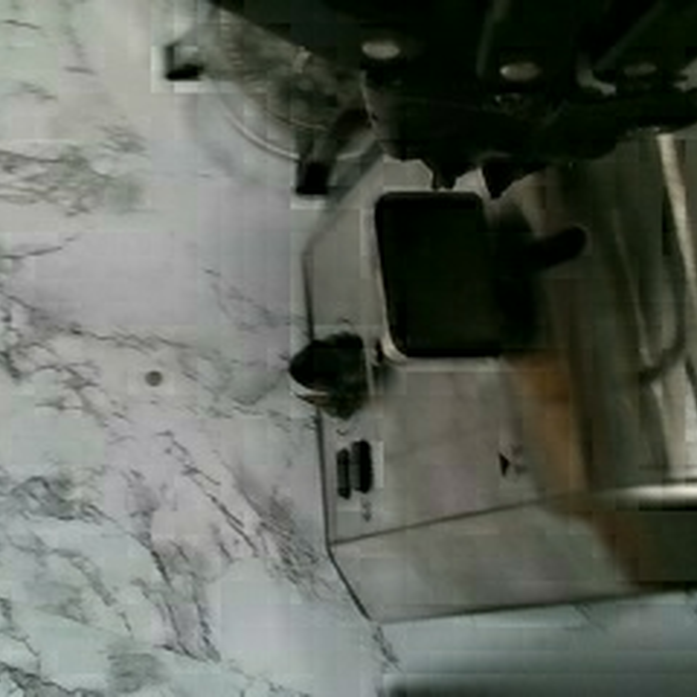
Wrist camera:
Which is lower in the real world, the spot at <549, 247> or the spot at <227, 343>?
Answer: the spot at <227, 343>
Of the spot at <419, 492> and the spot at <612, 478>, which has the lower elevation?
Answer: the spot at <419, 492>
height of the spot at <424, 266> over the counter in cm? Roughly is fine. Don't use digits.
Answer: sixteen centimetres
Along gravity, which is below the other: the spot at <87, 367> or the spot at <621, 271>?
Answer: the spot at <87, 367>
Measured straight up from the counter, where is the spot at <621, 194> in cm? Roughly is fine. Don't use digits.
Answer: eighteen centimetres
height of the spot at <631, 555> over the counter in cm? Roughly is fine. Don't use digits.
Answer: sixteen centimetres
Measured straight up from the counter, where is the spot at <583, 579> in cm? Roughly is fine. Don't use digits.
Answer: fourteen centimetres
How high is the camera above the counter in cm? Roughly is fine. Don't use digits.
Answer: thirty-two centimetres
